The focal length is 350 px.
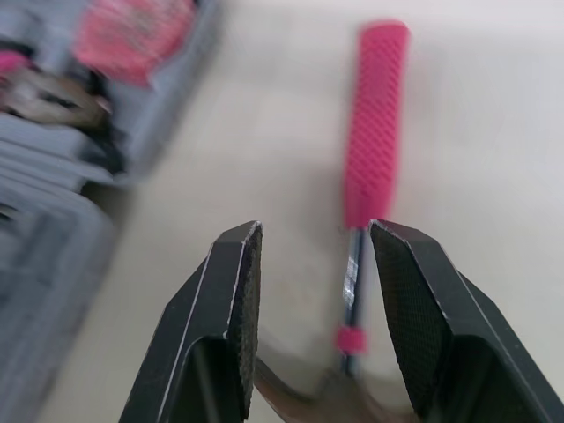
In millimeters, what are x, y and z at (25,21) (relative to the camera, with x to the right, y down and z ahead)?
(-142, -106, 187)

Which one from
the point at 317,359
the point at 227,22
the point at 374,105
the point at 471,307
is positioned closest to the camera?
the point at 471,307

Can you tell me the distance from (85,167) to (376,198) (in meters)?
0.125

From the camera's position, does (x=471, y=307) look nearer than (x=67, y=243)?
Yes

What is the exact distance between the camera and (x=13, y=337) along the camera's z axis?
141 mm

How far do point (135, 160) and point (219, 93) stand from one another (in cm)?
5.3

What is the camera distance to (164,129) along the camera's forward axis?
0.160 m

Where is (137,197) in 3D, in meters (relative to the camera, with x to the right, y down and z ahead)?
(-0.067, -0.007, 0.158)

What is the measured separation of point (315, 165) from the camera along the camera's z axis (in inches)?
5.91

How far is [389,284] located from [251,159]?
9.3cm

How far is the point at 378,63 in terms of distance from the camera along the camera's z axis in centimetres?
15.5

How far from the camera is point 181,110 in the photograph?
166 millimetres

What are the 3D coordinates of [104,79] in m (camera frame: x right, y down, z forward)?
(-0.089, -0.067, 0.171)

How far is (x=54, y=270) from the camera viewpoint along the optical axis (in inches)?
5.84

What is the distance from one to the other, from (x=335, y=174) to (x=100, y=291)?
4.44 inches

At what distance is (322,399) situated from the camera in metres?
0.121

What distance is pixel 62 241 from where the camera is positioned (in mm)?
151

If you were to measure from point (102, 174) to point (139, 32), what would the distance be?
0.074 m

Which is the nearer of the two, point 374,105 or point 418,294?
point 418,294

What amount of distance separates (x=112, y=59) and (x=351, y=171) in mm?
127

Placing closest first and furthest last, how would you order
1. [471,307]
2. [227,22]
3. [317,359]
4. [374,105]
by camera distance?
1. [471,307]
2. [317,359]
3. [374,105]
4. [227,22]

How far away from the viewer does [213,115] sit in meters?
0.165

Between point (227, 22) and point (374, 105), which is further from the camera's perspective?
point (227, 22)
